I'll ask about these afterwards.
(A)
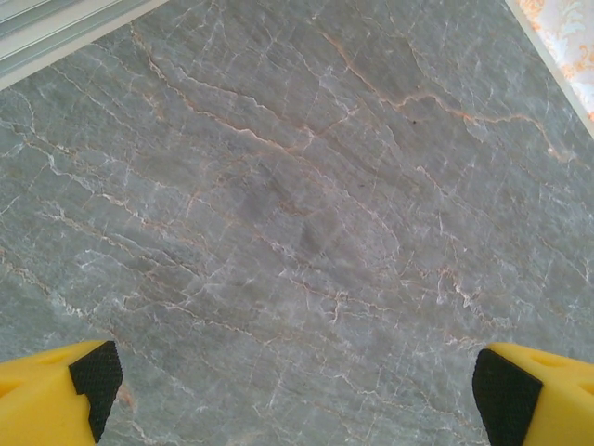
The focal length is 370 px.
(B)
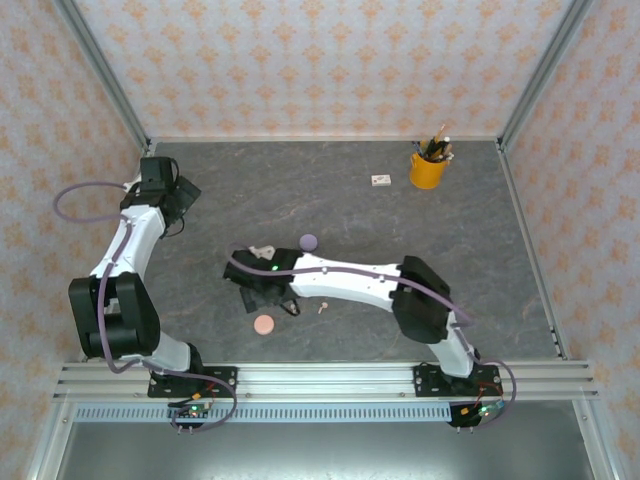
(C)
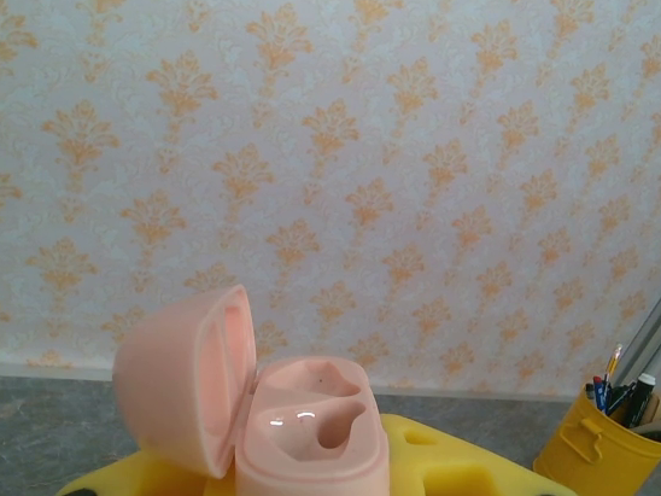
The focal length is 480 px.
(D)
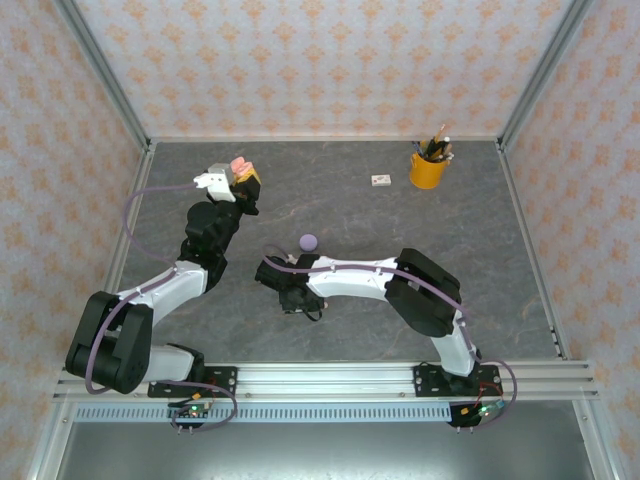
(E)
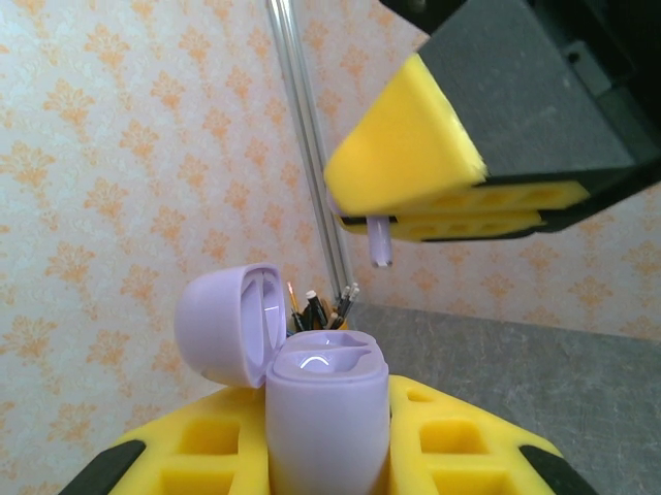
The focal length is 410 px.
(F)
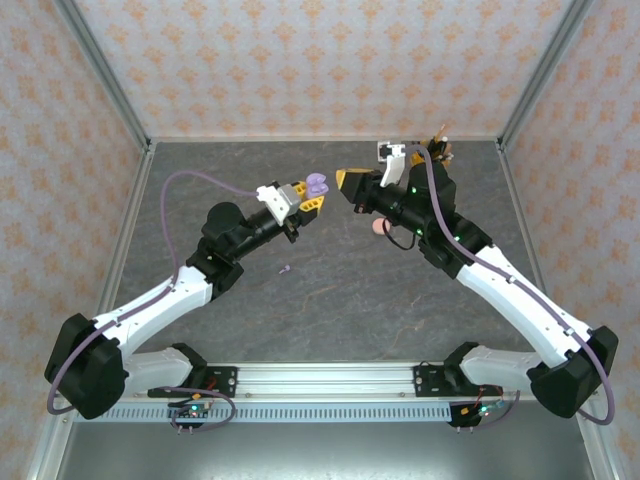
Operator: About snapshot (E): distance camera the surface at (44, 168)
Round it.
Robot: 47 cm.
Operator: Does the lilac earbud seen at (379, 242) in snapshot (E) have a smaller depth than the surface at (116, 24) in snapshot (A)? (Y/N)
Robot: Y.
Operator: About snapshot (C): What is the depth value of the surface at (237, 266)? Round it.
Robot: 49 cm.
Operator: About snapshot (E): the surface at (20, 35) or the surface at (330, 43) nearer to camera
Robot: The surface at (20, 35).
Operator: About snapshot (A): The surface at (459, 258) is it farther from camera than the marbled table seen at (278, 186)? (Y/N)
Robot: Y.
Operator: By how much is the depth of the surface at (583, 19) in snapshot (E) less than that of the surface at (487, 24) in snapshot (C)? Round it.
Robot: 37 cm.
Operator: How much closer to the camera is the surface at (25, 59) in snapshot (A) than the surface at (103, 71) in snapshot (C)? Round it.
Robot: 17 cm.
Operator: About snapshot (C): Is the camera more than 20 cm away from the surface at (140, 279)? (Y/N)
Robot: Y.
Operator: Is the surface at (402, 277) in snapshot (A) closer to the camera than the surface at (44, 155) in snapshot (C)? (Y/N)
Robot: Y.
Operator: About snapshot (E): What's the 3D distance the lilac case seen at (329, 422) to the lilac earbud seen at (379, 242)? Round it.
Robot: 6 cm.
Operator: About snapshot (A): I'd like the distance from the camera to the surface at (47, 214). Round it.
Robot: 20 cm.
